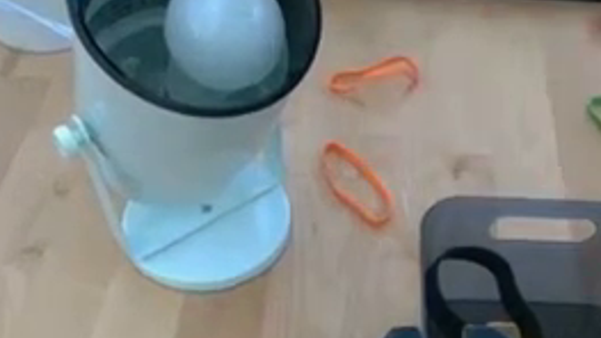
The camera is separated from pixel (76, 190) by 50 centimetres.
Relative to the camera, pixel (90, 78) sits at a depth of 32 centimetres.
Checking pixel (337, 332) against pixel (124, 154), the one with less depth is pixel (124, 154).
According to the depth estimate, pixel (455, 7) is 64 centimetres from the camera.
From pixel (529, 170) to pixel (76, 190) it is 31 centimetres.
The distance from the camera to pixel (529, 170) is 50 centimetres.
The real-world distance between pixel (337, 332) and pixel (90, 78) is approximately 19 centimetres.
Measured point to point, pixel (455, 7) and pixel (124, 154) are 39 centimetres apart.
